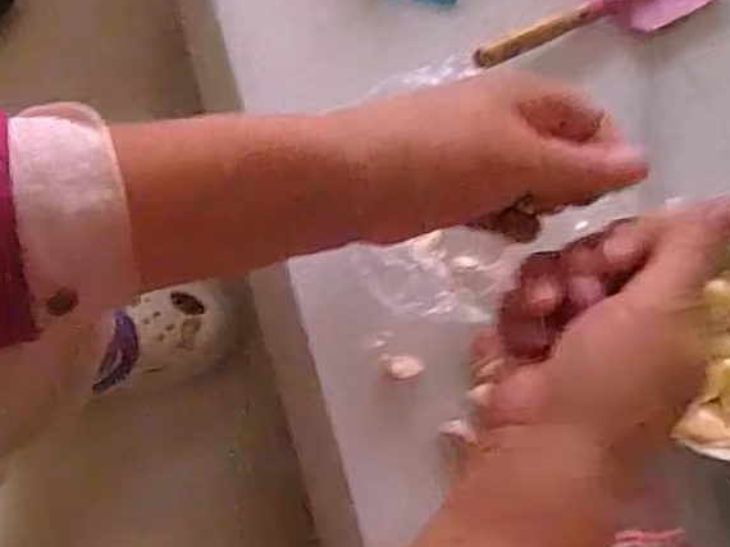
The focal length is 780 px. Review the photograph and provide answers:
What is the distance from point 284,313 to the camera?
2.647 ft

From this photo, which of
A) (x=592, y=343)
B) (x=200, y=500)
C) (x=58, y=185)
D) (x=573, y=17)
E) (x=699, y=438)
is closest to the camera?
(x=58, y=185)

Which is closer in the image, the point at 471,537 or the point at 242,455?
the point at 471,537

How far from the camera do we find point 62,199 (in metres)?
0.294

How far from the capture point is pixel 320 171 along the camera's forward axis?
12.56 inches

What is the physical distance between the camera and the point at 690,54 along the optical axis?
2.108 ft

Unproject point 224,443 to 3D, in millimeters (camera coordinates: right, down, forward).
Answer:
(-148, 177, 786)

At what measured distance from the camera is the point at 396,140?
0.318 meters

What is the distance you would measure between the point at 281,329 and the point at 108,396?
19.8cm

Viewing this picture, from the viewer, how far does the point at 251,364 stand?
0.805 meters

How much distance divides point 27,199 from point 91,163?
2.9cm

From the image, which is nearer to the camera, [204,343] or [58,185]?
[58,185]

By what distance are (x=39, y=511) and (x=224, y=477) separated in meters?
0.196

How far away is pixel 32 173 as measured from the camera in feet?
0.960

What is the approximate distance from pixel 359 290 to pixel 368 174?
0.200 metres

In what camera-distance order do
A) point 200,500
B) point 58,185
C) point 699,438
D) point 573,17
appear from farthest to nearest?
point 200,500 > point 573,17 > point 699,438 > point 58,185

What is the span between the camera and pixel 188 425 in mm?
793

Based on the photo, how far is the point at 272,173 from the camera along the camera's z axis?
317mm

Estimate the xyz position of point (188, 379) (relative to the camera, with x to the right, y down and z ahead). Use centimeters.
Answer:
(-19.0, 11.4, 80.3)

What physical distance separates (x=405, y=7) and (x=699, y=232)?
1.091 feet

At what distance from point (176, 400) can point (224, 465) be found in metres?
0.086

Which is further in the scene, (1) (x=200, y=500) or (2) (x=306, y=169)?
(1) (x=200, y=500)

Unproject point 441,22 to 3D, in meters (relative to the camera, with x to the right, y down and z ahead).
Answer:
(0.049, -0.181, 0.596)
